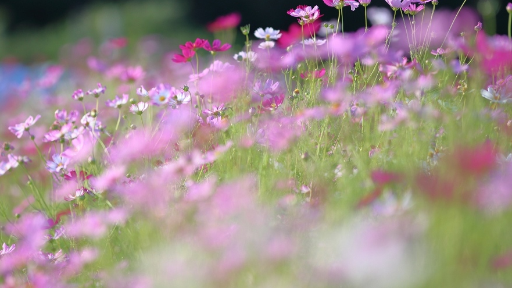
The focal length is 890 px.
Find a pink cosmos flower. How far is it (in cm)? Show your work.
Position in the image: (305, 14)
Edge pixels: (287, 13), (321, 16)
Span in pixels = √((321 − 287)² + (16 − 13)²) = 34 px
True span ≈ 6.5 cm
Depth = focal length × true span / span in pixels = 890 × 6.5 / 34 = 170.1 cm
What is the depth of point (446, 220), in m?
1.21
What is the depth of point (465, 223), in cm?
124.7
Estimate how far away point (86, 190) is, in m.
1.53
